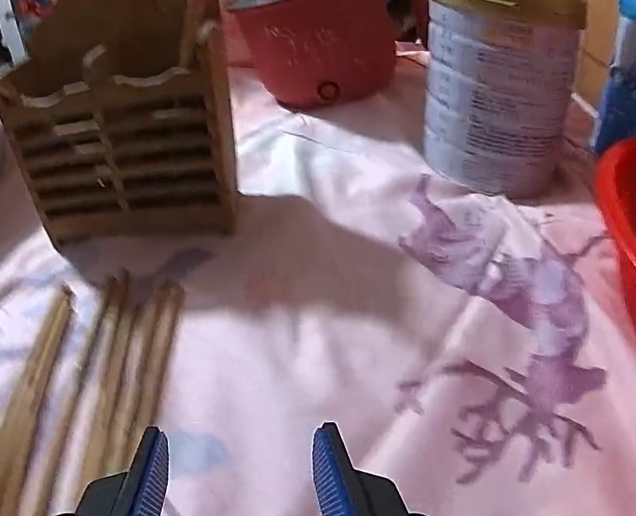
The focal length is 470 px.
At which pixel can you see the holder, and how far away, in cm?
(126, 153), 27.2 cm

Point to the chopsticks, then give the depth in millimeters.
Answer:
(110, 396), 216 millimeters

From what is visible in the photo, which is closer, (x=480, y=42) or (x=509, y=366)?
(x=509, y=366)

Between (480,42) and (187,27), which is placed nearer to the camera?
(187,27)

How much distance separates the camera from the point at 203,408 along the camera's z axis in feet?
0.704

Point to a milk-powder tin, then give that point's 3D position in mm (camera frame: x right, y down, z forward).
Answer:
(500, 84), at (136, -128, 310)

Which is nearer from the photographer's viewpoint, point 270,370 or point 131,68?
point 270,370

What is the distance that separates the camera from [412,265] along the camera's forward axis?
29.5cm

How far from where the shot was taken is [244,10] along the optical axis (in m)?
0.407

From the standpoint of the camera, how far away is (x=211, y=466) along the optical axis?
190mm

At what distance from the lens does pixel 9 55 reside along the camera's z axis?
0.479 meters

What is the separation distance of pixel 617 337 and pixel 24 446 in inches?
13.00

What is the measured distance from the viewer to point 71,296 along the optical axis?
0.273 meters

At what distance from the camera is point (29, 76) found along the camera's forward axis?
0.862 ft

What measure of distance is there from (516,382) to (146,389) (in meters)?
0.194

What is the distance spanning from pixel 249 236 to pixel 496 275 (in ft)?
0.545

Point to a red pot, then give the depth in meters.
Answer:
(317, 46), 0.418 meters

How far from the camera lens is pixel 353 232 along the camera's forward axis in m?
0.322

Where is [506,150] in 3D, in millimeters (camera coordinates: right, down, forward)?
(148, -86, 340)

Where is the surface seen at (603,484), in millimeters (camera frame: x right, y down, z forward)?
(139, 97, 171)

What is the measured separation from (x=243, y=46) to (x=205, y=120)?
1.134 feet
